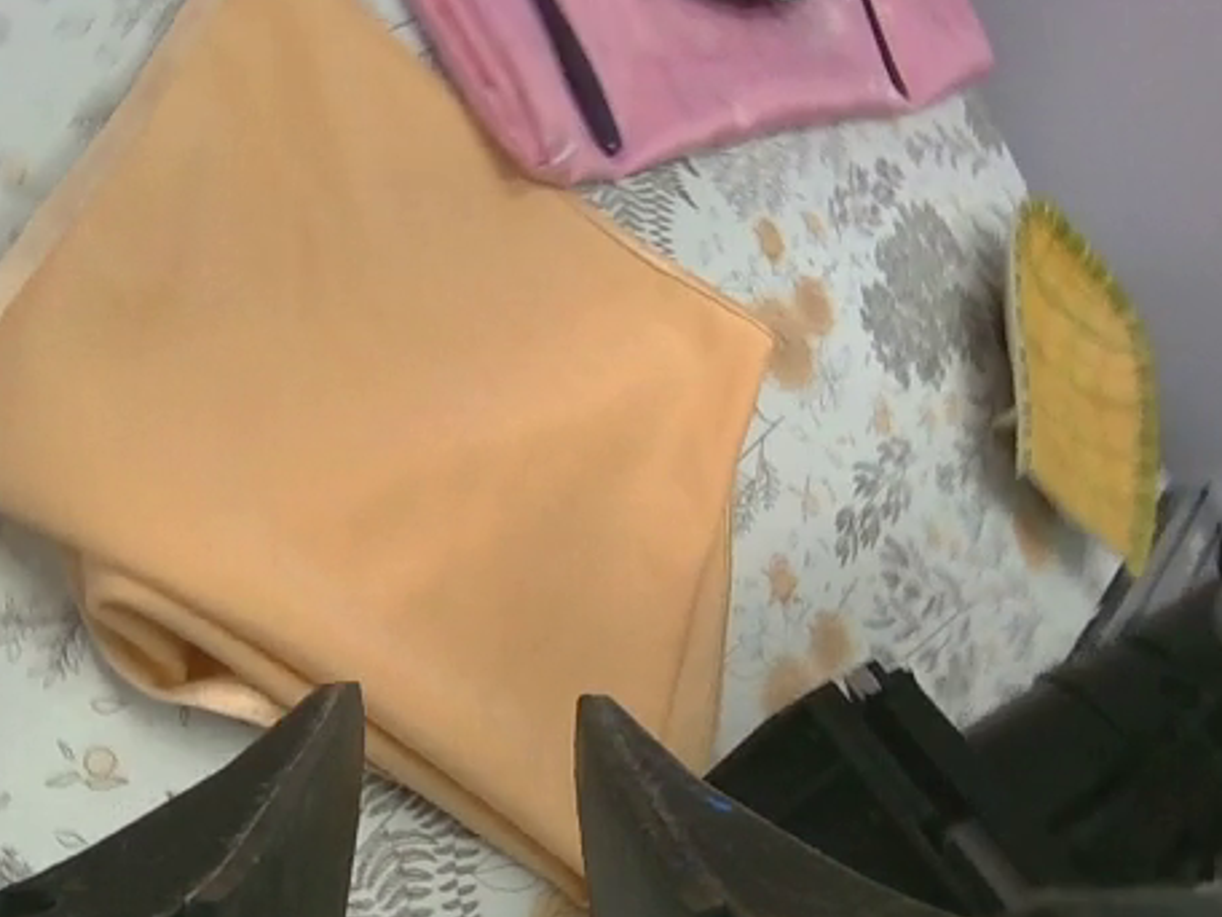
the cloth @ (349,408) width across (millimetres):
275
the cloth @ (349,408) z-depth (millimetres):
326
